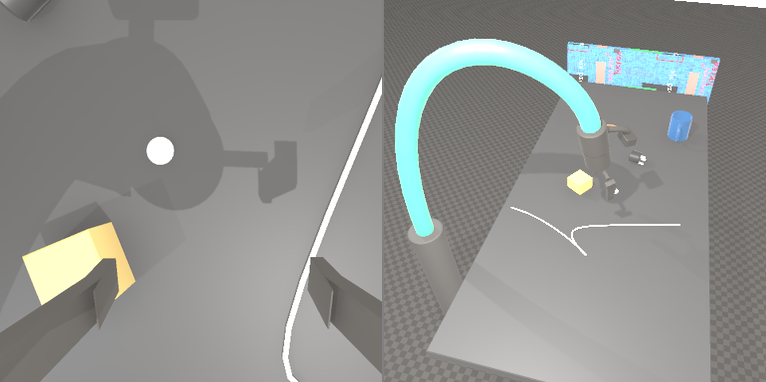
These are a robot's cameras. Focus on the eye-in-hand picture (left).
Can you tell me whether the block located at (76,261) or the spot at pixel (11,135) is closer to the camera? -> Closer: the block located at (76,261)
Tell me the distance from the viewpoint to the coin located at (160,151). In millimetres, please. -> About 244 mm.
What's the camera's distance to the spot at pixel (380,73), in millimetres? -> The spot at pixel (380,73) sits about 215 mm away.
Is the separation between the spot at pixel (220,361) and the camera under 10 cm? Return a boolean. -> False
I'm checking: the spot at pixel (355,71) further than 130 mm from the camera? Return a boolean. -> True
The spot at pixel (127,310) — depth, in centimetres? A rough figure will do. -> Roughly 26 cm.
